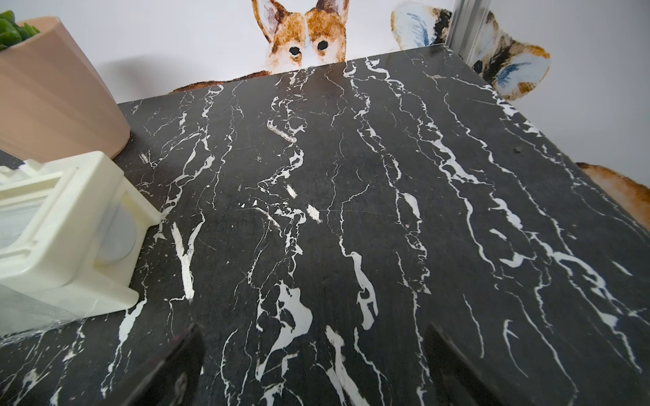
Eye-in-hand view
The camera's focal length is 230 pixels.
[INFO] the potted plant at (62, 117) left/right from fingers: left by 26.7 centimetres
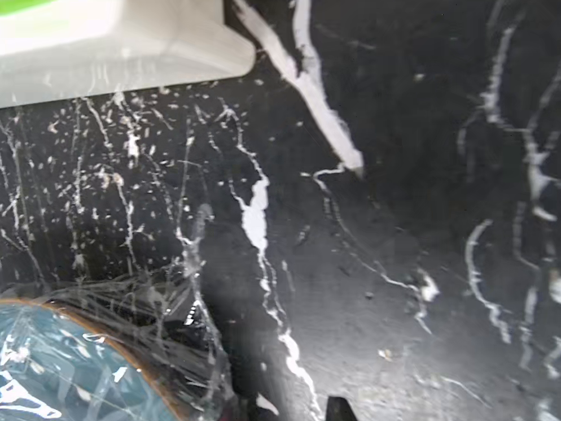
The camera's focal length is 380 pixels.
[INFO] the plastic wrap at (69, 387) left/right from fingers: left by 10.6 centimetres
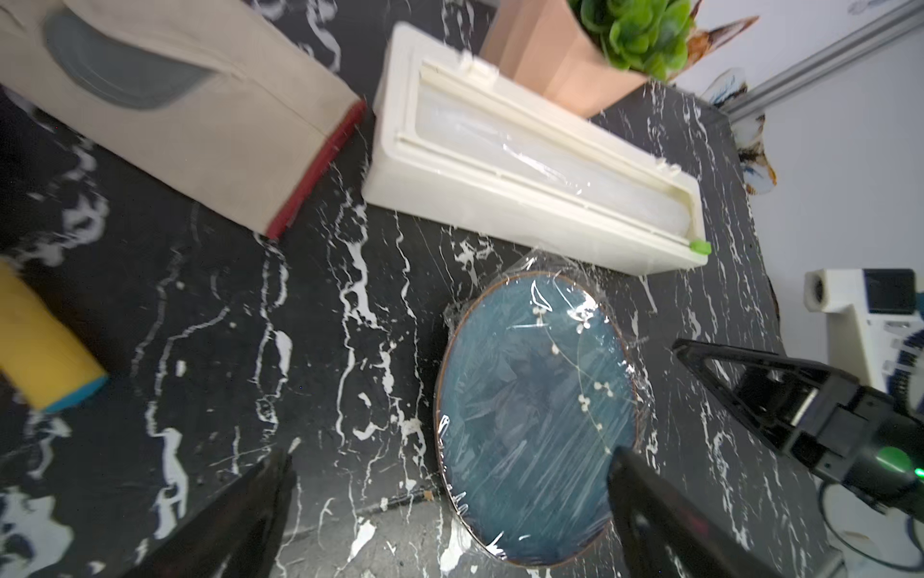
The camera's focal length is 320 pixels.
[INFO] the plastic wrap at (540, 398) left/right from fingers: right by 7.5 centimetres
